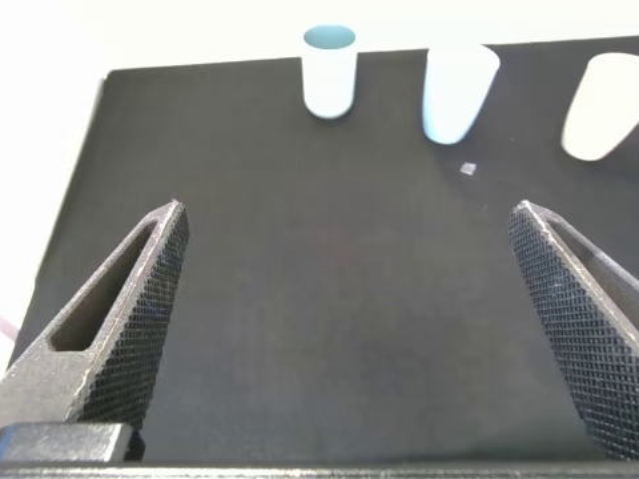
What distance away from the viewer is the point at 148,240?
10.4cm

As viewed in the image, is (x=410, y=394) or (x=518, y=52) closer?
(x=410, y=394)

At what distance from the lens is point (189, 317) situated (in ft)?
1.313

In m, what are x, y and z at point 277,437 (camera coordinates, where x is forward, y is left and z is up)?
(0.339, 0.033, -0.157)

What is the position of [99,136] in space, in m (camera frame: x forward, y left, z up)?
(0.577, 0.301, 0.141)

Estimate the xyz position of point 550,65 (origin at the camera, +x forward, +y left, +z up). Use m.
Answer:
(0.680, -0.363, 0.274)

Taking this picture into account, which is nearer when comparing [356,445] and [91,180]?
[356,445]

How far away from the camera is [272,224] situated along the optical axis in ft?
1.548

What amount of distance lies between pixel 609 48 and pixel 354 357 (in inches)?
27.42

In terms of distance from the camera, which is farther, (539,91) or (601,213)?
(539,91)

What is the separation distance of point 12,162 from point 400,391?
0.447 metres

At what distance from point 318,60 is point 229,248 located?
0.248 metres

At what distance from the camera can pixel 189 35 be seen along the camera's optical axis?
659 millimetres

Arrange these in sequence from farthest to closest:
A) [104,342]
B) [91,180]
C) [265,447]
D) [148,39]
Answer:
[148,39], [91,180], [265,447], [104,342]

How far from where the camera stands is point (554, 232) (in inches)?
4.14

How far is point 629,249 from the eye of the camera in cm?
44.5

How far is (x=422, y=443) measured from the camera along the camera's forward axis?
339mm

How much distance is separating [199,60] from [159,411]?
1.816 ft

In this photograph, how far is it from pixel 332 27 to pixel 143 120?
0.289 metres

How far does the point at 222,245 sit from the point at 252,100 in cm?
27.4

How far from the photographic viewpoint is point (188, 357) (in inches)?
14.81

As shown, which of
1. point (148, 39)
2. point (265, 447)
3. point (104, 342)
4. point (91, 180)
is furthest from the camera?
point (148, 39)

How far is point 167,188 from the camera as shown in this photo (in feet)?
1.667
